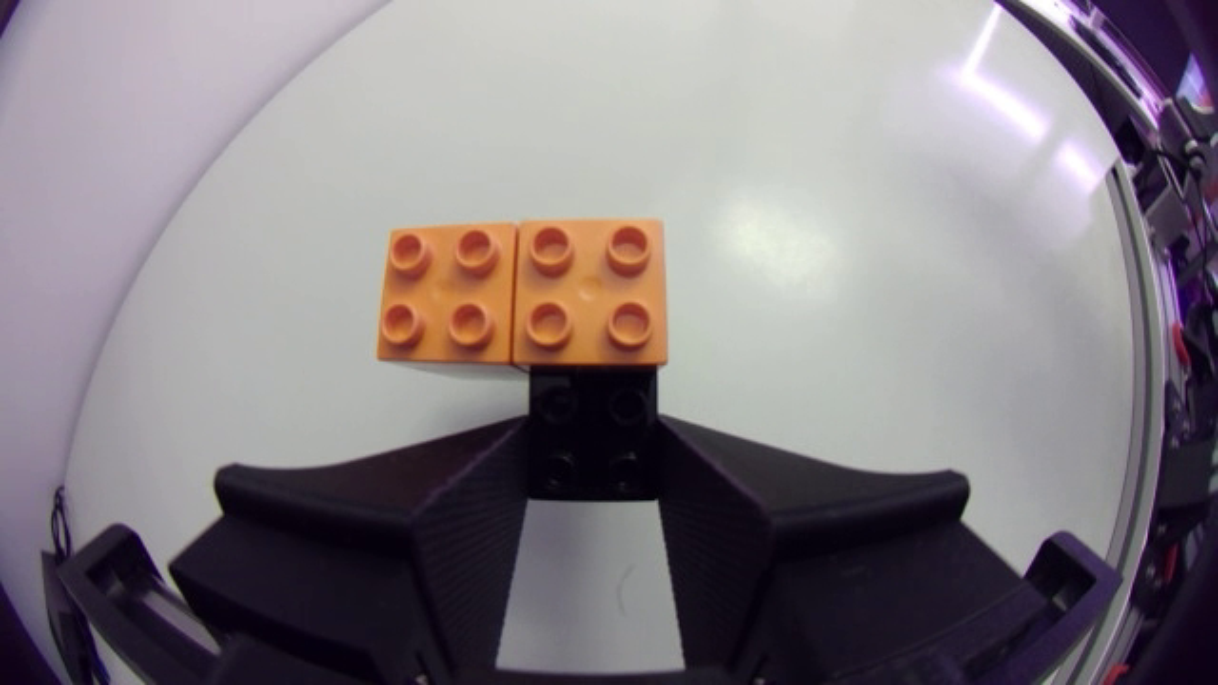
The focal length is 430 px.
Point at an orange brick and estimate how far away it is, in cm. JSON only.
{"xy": [590, 259], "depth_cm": 9.0}
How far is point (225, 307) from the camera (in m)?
0.232
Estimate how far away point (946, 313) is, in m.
0.165
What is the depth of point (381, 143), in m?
0.268
